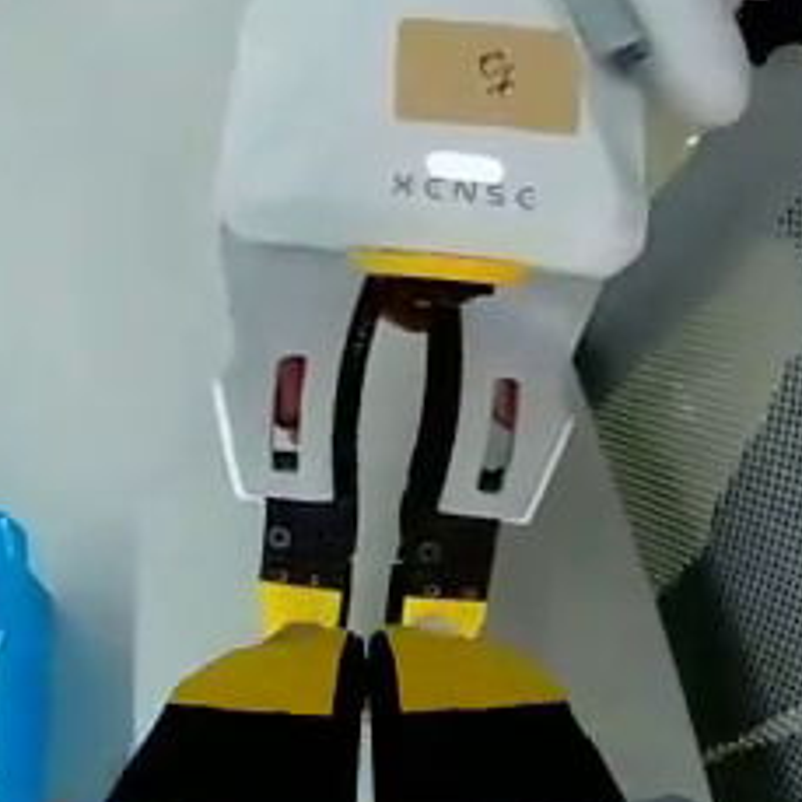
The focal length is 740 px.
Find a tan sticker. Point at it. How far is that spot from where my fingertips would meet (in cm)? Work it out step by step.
Where the fingertips would meet: pixel (380, 640), depth ≈ 11.6 cm
Tan sticker: pixel (460, 75), depth ≈ 9.5 cm
Ahead = object depth - fingertip depth = 9.5 - 11.6 = -2.1 cm
Right of the fingertips ≈ 1.0 cm
Down from the fingertips ≈ -8.8 cm
Total distance = sqrt(ahead^2 + right^2 + down^2) = sqrt((-2.1)^2 + 1.0^2 + (-8.8)^2) = 9.1 cm
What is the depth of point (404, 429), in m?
0.29
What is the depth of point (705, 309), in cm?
28.7
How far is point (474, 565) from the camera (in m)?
0.17
